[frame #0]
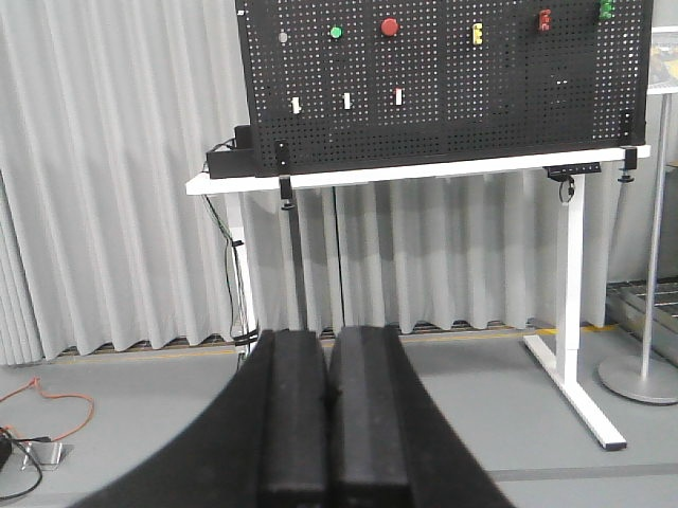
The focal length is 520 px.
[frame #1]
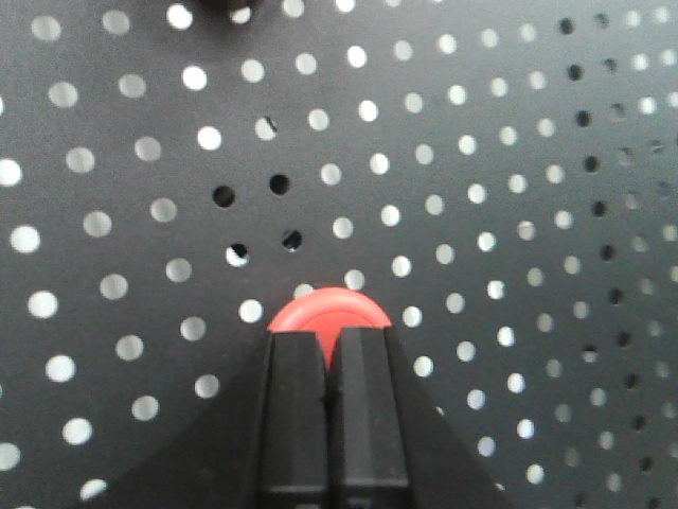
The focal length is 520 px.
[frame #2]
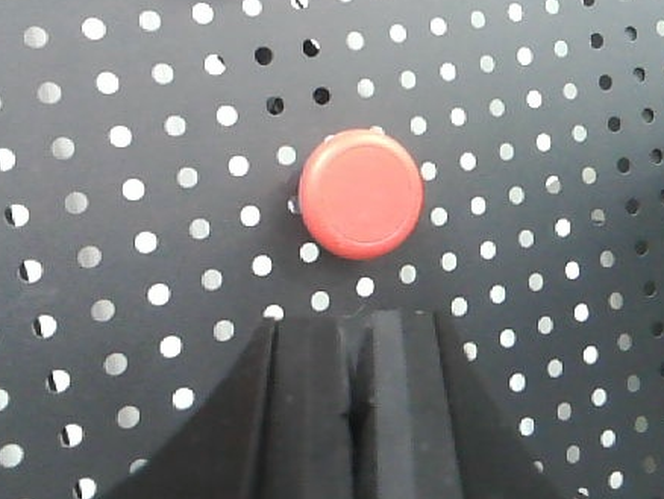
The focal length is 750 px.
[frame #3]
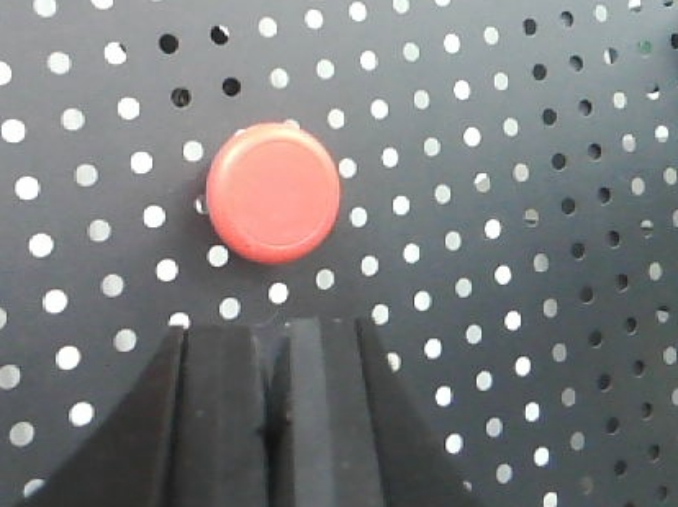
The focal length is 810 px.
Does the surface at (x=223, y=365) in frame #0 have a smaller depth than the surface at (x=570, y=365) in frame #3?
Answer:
No
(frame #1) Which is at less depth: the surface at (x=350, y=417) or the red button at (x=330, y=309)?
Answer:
The surface at (x=350, y=417)
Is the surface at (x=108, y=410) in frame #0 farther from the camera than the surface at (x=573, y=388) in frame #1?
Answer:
Yes
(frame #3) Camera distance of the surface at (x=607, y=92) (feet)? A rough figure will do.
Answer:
About 1 ft
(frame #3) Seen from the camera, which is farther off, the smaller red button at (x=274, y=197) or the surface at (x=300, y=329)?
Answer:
The smaller red button at (x=274, y=197)
